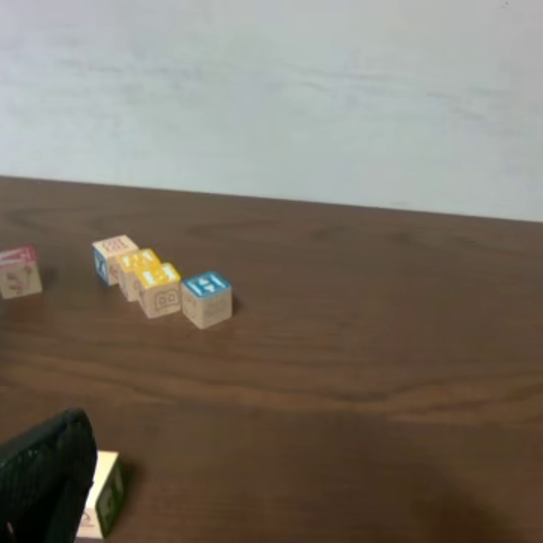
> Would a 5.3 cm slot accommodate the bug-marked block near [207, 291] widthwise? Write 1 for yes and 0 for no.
1
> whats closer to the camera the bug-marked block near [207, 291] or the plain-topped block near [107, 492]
the plain-topped block
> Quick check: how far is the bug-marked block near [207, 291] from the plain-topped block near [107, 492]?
I get 16.7 cm.
